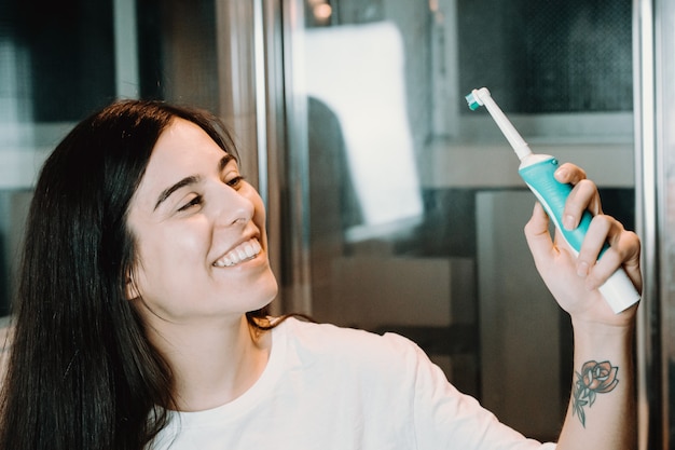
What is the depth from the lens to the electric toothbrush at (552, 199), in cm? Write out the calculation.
Edges: (481, 88), (633, 305)
Physical size across the view: about 29.5 cm
Apparent size = sqrt((633 - 481)^2 + (305 - 88)^2) = 265 px
Focal length: about 900 px
Distance = focal length * physical size / apparent size = 900 * 29.5 / 265 = 100.2 cm
